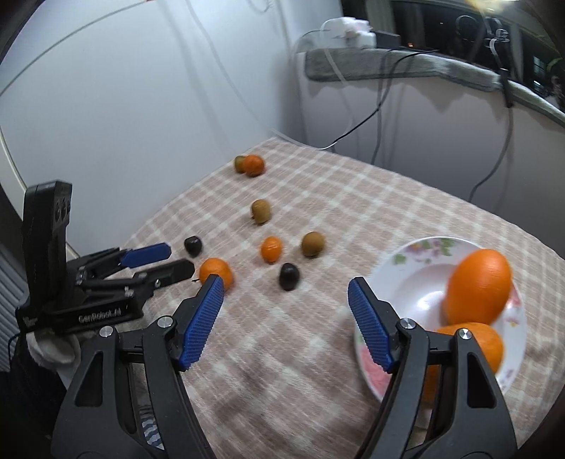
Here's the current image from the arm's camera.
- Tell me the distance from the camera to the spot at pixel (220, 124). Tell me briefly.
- Approximately 0.393 m.
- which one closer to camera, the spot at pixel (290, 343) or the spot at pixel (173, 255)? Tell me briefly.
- I'd say the spot at pixel (290, 343).
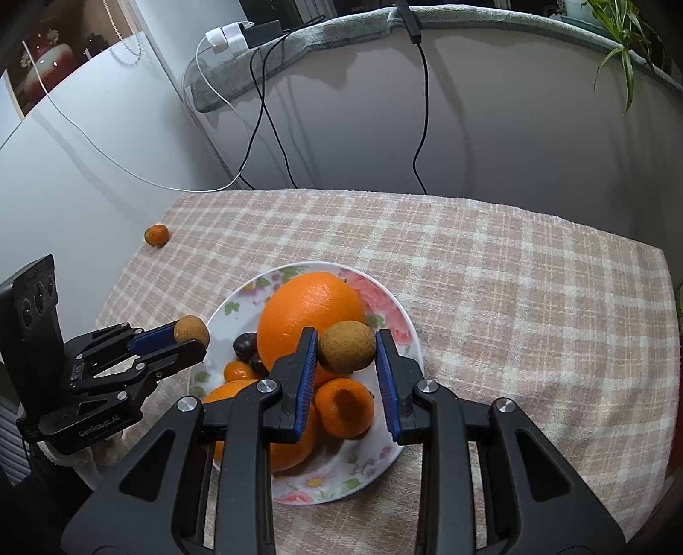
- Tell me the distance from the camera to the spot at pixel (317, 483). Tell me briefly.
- Approximately 0.116 m.
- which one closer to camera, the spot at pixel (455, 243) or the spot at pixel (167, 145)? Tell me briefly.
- I'd say the spot at pixel (455, 243).
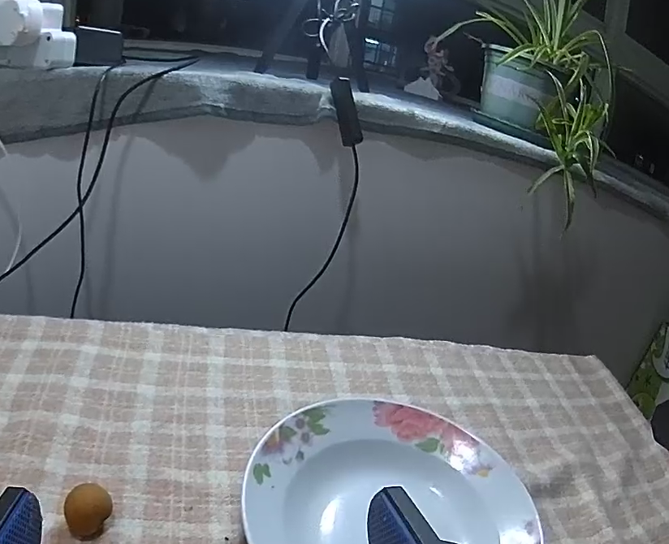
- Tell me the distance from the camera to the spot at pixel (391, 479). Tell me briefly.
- Approximately 0.293 m.
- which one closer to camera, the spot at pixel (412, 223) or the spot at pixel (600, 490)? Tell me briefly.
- I'd say the spot at pixel (600, 490).
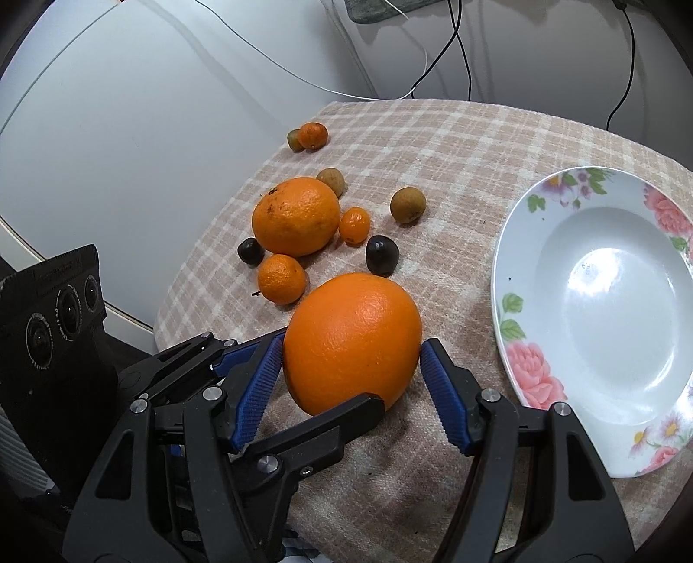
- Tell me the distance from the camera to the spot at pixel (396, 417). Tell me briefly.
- Approximately 0.127 m.
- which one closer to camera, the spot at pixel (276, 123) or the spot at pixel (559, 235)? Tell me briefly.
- I'd say the spot at pixel (559, 235).
